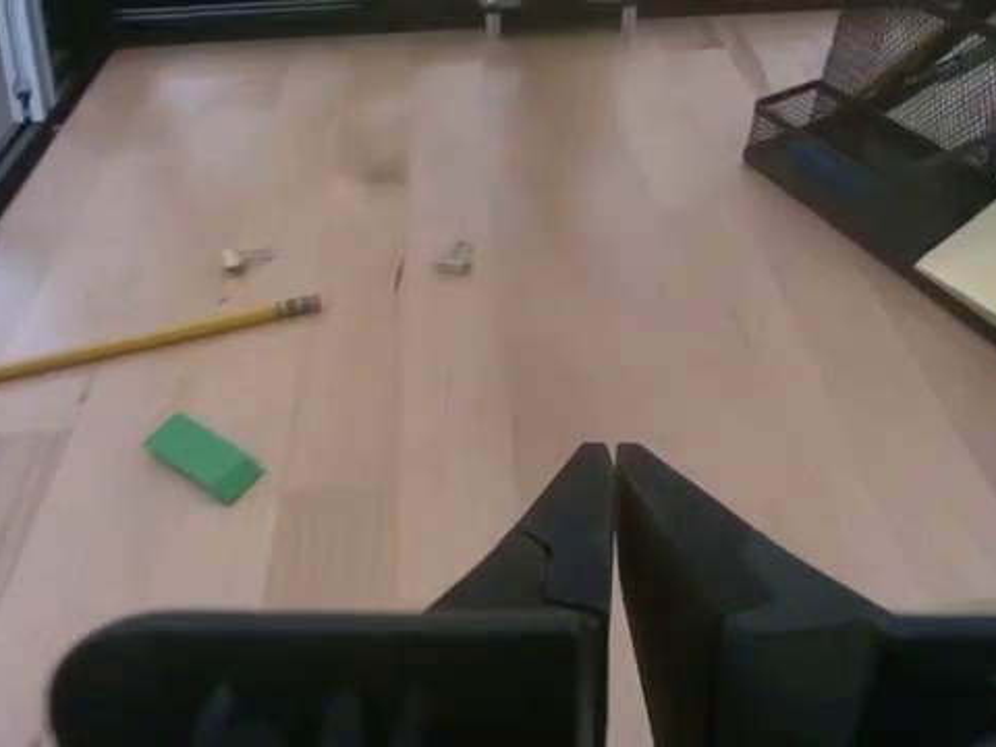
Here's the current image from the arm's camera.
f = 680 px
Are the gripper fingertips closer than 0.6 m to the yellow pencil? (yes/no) Yes
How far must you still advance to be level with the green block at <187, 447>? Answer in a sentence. Projected onto the approach axis, the distance from the fingertips to the green block at <187, 447> comes to 0.151 m.
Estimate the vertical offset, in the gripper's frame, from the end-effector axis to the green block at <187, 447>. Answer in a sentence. The up/down offset of the green block at <187, 447> from the tool axis, in the gripper's frame, is 0.072 m down.
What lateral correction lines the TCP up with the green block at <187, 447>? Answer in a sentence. Compared with the fingertips, the green block at <187, 447> sits off to the side by 0.161 m left.
